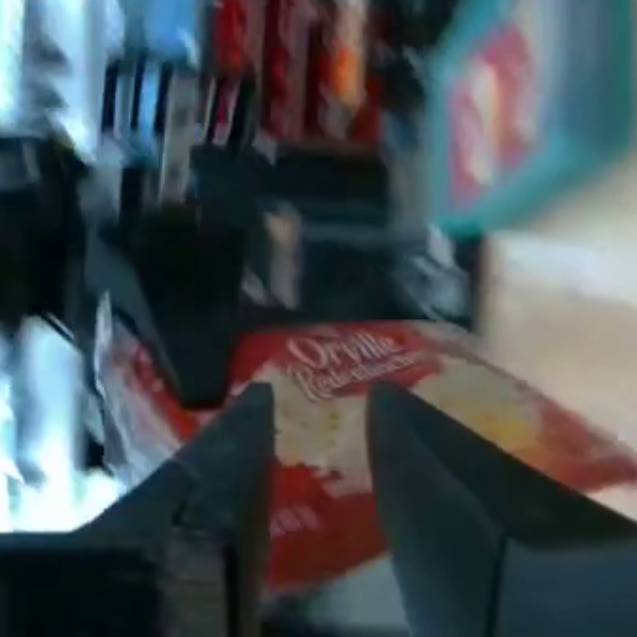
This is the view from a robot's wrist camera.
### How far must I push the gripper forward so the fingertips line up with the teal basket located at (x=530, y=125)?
About 341mm, forward only.

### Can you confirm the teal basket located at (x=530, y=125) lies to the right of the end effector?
yep

